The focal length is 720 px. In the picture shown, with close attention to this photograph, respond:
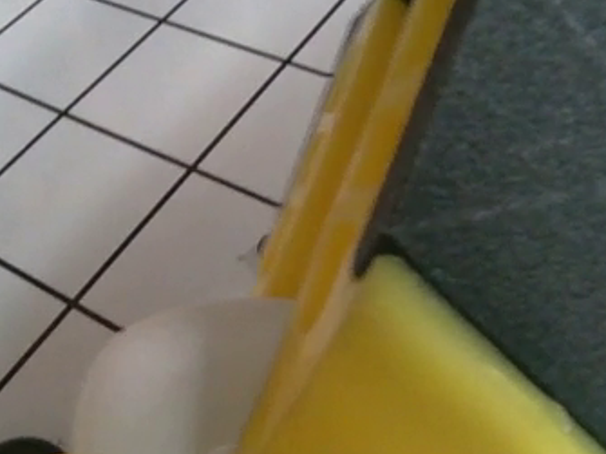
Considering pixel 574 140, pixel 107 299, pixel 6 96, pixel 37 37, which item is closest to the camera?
pixel 574 140

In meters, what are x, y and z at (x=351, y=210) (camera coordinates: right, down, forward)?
(0.004, -0.001, 0.066)

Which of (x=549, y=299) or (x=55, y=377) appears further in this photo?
(x=55, y=377)

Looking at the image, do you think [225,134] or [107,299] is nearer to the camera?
[107,299]

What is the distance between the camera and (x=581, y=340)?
49mm

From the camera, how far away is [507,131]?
47 mm

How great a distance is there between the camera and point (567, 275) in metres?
0.048

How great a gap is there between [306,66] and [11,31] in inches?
8.36

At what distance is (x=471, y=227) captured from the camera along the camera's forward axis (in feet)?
0.158

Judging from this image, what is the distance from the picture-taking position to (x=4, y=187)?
15.78 inches

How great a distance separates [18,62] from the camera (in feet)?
1.539

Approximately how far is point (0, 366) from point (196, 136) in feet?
0.539

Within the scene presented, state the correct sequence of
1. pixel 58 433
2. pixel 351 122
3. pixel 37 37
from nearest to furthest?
pixel 351 122 → pixel 58 433 → pixel 37 37

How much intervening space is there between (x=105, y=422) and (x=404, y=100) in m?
0.045

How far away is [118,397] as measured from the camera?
0.074 metres

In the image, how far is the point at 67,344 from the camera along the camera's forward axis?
1.100 ft

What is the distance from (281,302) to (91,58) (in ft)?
1.389

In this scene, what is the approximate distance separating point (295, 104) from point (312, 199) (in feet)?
1.099

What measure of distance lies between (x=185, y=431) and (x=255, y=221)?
0.985 ft

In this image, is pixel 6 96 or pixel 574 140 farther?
pixel 6 96

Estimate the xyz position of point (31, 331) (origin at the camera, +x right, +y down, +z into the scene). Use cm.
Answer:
(-13.1, 5.1, 34.1)

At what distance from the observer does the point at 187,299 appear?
1.132 ft

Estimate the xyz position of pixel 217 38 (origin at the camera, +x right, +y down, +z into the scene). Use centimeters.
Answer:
(-5.6, -12.3, 46.7)
